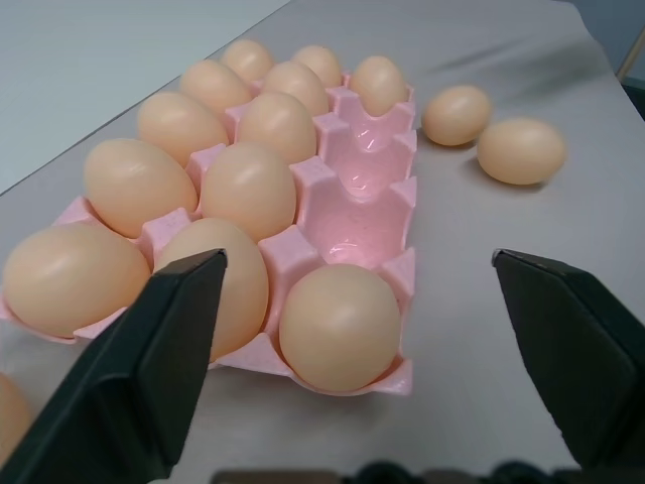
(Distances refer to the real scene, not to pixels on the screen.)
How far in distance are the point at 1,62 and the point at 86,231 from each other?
0.32 metres

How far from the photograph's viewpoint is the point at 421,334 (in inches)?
6.38

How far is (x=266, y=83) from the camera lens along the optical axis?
0.719 ft

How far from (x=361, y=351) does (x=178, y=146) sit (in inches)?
5.02

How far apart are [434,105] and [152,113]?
16.9cm

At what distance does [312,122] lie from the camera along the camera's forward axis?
197 mm

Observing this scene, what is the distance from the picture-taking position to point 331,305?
11.8 centimetres

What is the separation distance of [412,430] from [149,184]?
0.13 meters

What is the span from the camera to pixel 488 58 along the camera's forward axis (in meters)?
0.40

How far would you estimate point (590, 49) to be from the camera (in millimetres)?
435

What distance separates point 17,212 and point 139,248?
10.2cm

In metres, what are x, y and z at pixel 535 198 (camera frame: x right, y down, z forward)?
(0.125, -0.027, 0.232)

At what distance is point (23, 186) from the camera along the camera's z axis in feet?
0.71

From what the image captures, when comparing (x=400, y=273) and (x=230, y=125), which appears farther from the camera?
(x=230, y=125)

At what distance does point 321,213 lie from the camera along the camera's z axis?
0.569 ft

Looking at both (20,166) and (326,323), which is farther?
(20,166)

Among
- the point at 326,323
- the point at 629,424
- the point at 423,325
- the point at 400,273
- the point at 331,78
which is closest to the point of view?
the point at 629,424

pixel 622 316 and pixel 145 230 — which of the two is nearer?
pixel 622 316

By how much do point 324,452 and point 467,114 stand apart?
21.2cm

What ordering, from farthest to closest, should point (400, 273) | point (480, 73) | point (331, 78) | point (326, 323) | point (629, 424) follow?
point (480, 73)
point (331, 78)
point (400, 273)
point (326, 323)
point (629, 424)

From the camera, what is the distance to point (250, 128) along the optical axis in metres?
0.18

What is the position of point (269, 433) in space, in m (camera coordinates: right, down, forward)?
(-0.018, 0.063, 0.131)

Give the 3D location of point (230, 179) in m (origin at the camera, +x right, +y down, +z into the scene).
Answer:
(-0.035, -0.024, 0.151)
